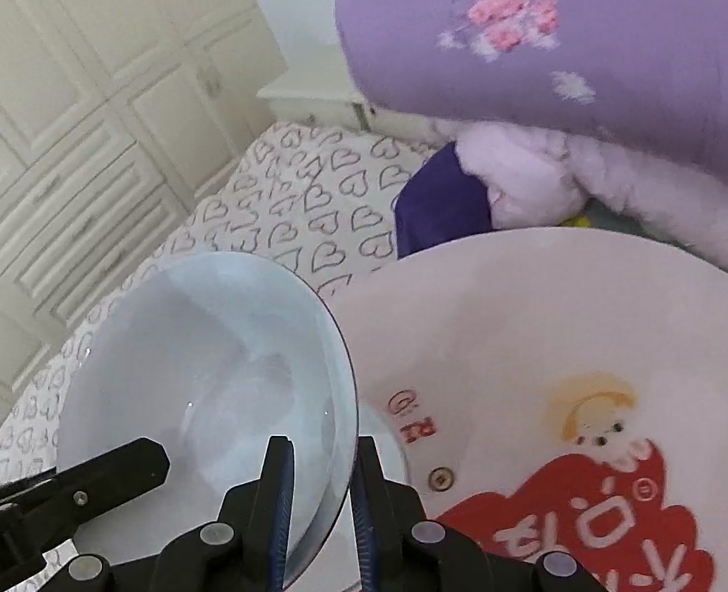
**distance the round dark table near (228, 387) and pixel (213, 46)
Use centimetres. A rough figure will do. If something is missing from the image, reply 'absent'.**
absent

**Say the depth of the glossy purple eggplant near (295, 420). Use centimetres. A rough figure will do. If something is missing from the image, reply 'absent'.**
absent

**Which is the far one, pixel (556, 105) or the round pink table near (677, 438)? If something is missing from the image, reply 'absent'.**
pixel (556, 105)

